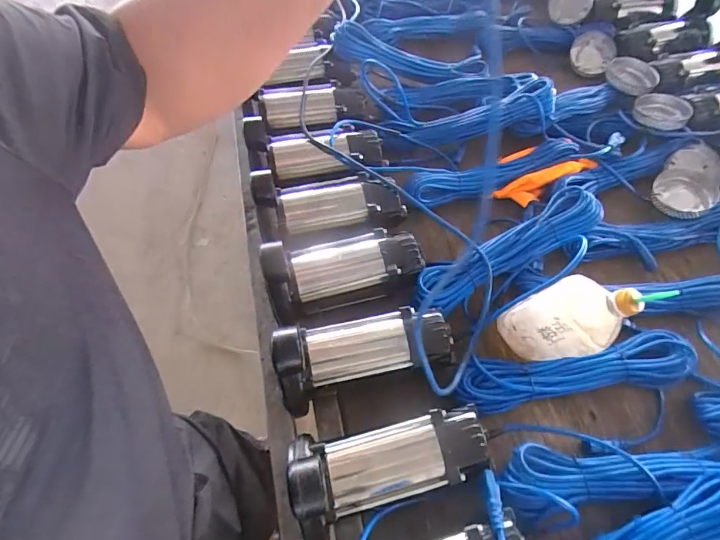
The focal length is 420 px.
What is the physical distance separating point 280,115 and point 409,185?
0.284 m

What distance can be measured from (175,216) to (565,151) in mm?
1662

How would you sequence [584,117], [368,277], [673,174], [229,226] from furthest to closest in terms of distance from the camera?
[229,226] → [584,117] → [673,174] → [368,277]

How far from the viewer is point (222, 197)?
1.886 metres

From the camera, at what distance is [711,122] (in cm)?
79.6

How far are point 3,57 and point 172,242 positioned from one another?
59.92 inches

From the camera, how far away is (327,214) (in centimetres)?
70.2

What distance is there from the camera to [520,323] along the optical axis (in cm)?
56.8

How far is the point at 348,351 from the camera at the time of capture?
0.580 m

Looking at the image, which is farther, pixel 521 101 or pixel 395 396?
pixel 521 101

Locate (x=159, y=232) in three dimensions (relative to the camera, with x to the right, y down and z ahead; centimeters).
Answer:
(-76.8, -14.4, 172.9)

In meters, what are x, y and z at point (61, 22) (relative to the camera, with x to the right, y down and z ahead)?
(-0.199, -0.167, 0.307)

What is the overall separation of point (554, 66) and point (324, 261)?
32.48 inches

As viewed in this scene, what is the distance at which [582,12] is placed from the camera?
100.7cm

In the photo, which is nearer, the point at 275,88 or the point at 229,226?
the point at 275,88

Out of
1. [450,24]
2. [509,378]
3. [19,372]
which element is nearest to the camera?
[19,372]

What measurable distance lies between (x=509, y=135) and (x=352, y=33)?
37.9 cm

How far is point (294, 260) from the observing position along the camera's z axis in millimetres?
639

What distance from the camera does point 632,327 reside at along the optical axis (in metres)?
0.628

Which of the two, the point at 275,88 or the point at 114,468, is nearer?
the point at 114,468

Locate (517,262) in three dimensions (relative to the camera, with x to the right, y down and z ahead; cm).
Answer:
(25.6, -1.3, 66.3)

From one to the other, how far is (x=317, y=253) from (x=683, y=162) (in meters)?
0.703

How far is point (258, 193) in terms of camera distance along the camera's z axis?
0.636m
